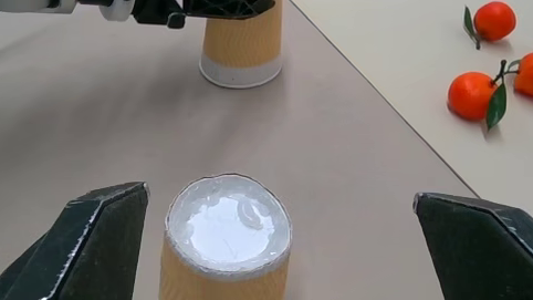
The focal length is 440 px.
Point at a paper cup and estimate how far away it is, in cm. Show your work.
Location: (240, 49)
Endpoints: (206, 22), (280, 23)
Span in the image = √((280 - 206)² + (23 - 22)²) = 74 px
Physical span ≈ 6.1 cm
Depth = focal length × physical span / span in the image = 440 × 6.1 / 74 = 36.3 cm
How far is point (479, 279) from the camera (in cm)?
7.7
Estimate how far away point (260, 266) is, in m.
0.174
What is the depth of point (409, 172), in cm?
33.4
